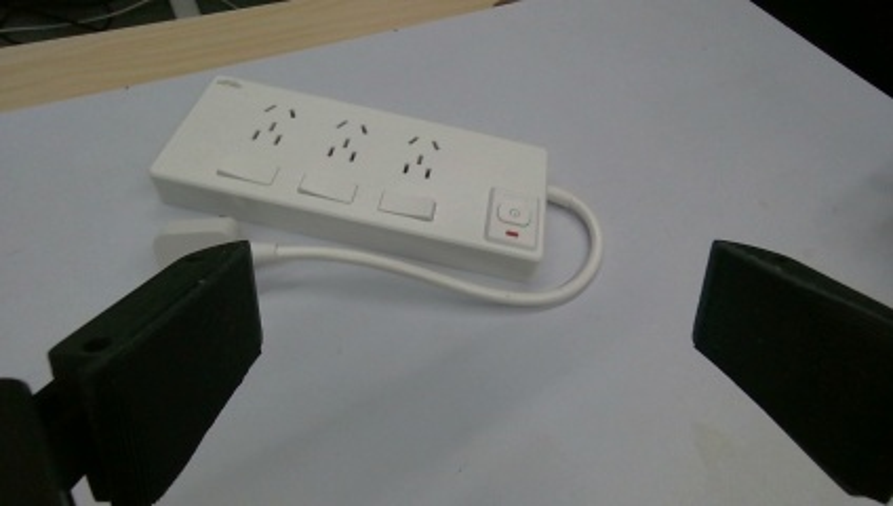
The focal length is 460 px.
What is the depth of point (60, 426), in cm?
5.4
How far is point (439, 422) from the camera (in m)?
0.214
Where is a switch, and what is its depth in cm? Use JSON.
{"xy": [411, 205], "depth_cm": 24.7}
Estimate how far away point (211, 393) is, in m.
0.075
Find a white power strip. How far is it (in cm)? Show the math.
Position in the image: (281, 159)
Endpoints: (175, 134), (545, 218)
Apparent size = √((545 - 175)² + (218 - 134)²) = 379 px
True size ≈ 21.1 cm
Distance = focal length · true size / apparent size = 460 · 21.1 / 379 = 25.6 cm
